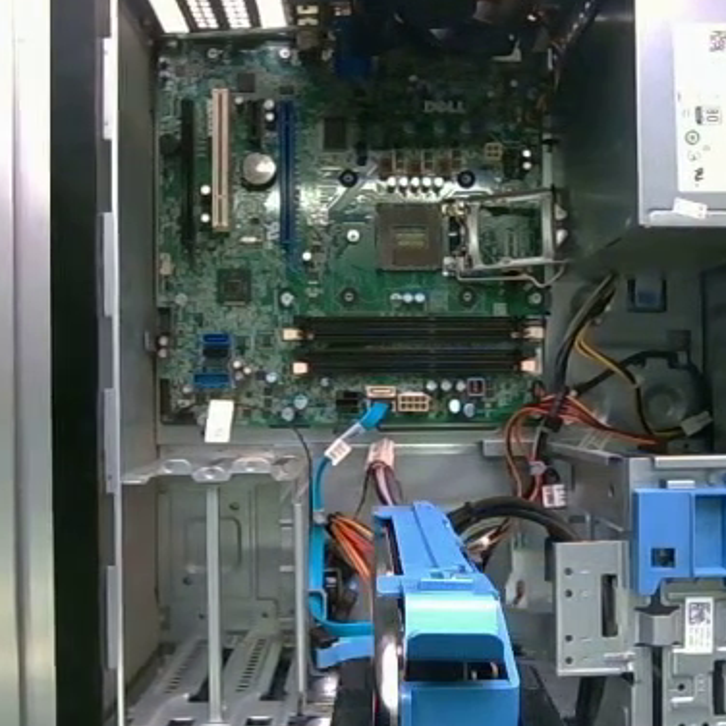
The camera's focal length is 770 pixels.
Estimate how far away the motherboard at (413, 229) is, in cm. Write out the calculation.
True size ≈ 24.6 cm
Edges: (160, 228), (557, 231)
Size in pixels = √((557 − 160)² + (231 − 228)²) = 397 px
Distance from the camera = focal length × true size ÷ size in pixels = 770 × 24.6 ÷ 397 = 47.7 cm
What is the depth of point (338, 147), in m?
0.481
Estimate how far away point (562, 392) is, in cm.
45.3
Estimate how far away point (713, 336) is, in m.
0.487
